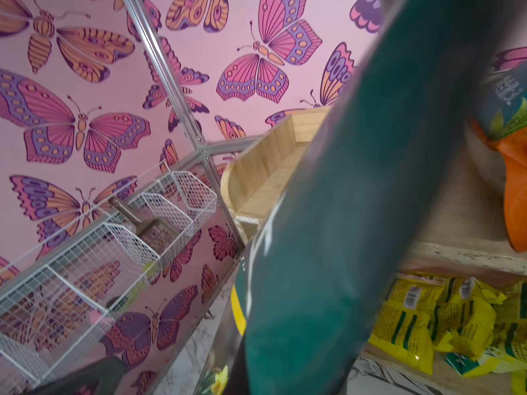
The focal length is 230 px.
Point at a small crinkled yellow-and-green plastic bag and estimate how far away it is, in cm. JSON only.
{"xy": [400, 336], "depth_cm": 29.0}
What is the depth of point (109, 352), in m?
0.564
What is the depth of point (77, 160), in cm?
50.7
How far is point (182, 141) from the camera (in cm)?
72.7
